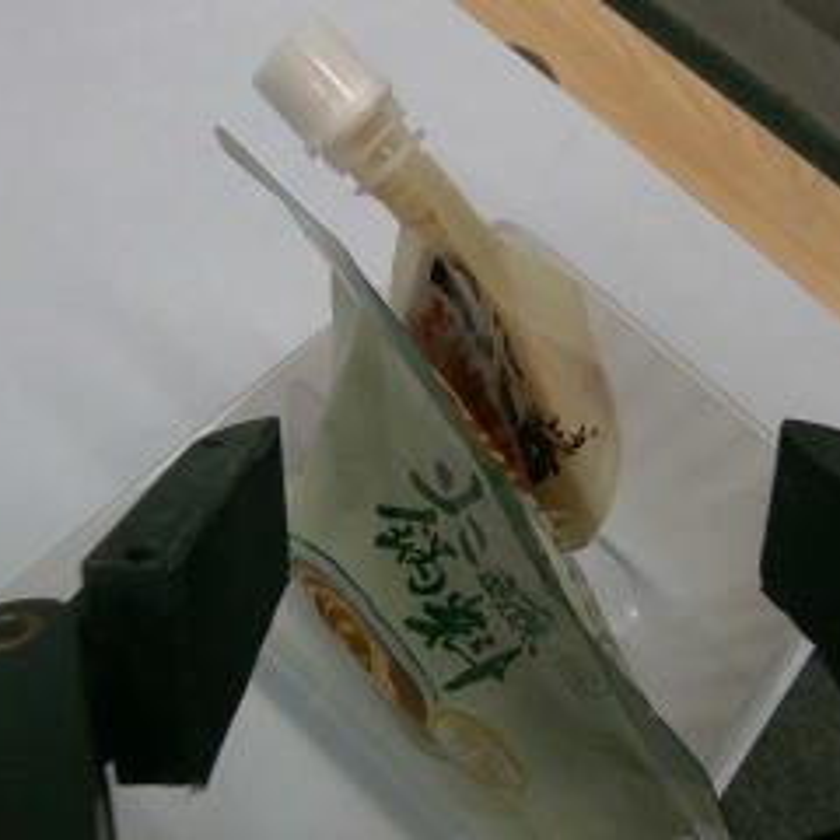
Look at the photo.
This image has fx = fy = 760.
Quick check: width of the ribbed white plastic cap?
Around 1.6 cm
